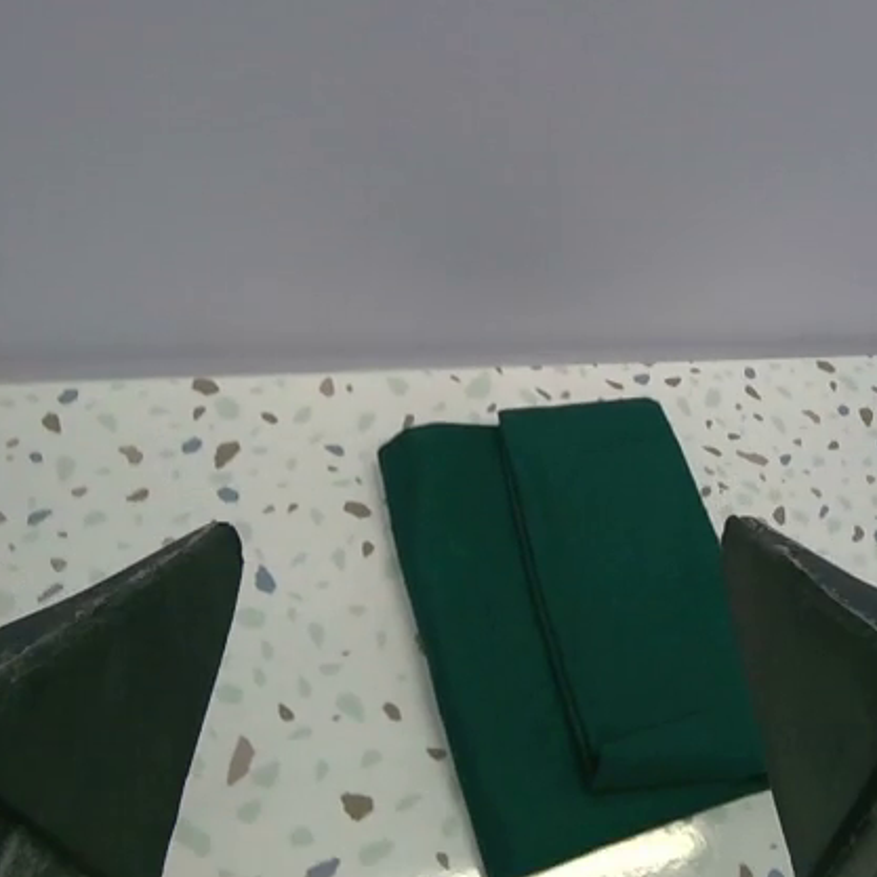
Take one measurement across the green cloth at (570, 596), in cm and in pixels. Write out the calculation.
Actual span ≈ 31.4 cm
Edges: (521, 411), (633, 834)
Apparent span = √((633 − 521)² + (834 − 411)²) = 438 px
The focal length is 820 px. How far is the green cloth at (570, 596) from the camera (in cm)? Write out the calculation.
Depth = focal length × actual span / apparent span = 820 × 31.4 / 438 = 58.8 cm
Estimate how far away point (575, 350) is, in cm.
77.0
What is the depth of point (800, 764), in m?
0.109
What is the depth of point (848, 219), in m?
0.726
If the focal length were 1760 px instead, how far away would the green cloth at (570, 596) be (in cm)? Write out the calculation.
Depth = focal length × actual span / apparent span = 1760 × 31.4 / 438 = 126.2 cm
